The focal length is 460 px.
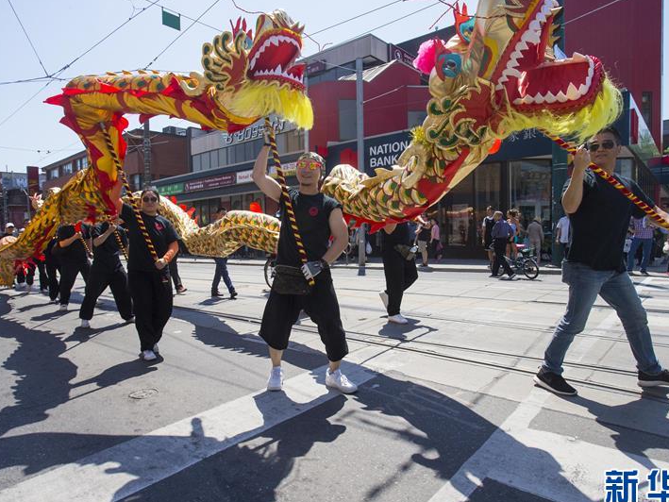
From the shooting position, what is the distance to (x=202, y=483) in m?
2.50

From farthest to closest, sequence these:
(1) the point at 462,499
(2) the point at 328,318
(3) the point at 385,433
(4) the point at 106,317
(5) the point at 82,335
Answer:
(4) the point at 106,317 → (5) the point at 82,335 → (2) the point at 328,318 → (3) the point at 385,433 → (1) the point at 462,499

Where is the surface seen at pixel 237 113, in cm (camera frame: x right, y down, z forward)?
(-111, -156, 518)

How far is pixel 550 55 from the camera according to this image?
4.30 meters

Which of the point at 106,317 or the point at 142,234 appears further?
the point at 106,317

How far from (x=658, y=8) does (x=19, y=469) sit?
27898 millimetres

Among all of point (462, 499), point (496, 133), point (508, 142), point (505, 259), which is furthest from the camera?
point (508, 142)

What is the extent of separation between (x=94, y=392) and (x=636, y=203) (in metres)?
4.77

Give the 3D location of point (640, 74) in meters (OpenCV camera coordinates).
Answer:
(14.33, -8.30, 21.75)

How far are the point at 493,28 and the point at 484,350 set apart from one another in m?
3.14

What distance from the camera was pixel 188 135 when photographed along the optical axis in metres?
38.2

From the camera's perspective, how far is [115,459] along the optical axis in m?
2.80

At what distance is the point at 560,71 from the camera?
4041 millimetres

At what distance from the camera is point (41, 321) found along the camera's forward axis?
24.8ft

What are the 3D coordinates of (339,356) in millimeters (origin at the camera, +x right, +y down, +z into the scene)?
(38, 882, 3821)

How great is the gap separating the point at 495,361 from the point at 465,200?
49.1 ft

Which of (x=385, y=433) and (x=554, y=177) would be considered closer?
(x=385, y=433)

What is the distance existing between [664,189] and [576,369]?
126 ft

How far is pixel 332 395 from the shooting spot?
3.75 meters

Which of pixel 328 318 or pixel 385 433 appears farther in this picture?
pixel 328 318

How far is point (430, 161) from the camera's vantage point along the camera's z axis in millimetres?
4842

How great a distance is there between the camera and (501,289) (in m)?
9.20

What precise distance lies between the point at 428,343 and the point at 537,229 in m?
10.2
